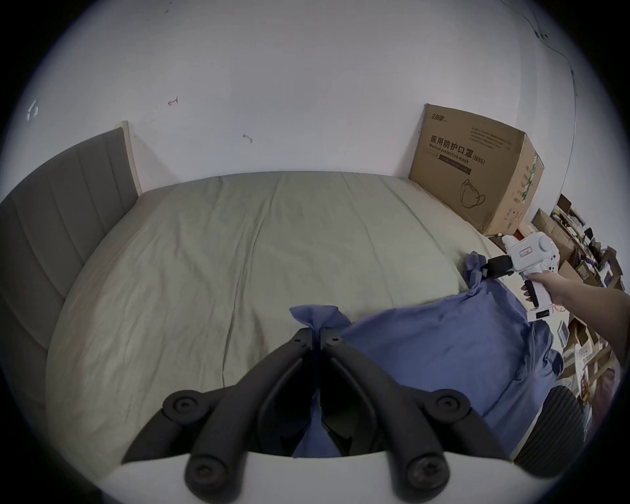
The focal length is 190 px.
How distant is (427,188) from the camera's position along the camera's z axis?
2.915 ft

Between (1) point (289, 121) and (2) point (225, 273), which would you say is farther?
(1) point (289, 121)

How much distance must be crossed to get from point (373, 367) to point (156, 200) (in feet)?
2.869

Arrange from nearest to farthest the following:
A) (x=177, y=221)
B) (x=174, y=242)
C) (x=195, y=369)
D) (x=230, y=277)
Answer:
(x=195, y=369) < (x=230, y=277) < (x=174, y=242) < (x=177, y=221)

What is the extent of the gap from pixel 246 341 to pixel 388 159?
107.0 centimetres

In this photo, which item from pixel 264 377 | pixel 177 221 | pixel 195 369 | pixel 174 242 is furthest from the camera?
pixel 177 221

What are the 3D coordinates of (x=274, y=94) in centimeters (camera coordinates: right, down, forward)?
(-17.0, -66.2, 58.6)

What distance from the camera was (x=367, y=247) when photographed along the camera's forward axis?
41.8 centimetres

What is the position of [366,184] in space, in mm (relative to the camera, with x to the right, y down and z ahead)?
(229, -306, 775)

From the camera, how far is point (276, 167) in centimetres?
80.9

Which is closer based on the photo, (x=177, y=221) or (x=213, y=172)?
(x=177, y=221)

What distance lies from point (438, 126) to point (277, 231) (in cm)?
100.3

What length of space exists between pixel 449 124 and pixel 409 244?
2.570 feet

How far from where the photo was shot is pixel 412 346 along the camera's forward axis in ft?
0.696

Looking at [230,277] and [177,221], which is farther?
[177,221]

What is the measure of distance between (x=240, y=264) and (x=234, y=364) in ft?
0.622

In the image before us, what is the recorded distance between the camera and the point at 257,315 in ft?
0.871

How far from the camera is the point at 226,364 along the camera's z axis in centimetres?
20.2

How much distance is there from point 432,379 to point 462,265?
357 millimetres

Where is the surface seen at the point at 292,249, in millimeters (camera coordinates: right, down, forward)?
(-49, -7, 390)

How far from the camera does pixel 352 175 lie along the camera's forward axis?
864 mm

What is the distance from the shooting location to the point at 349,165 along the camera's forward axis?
894mm

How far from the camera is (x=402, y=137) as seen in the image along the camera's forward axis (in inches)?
33.03
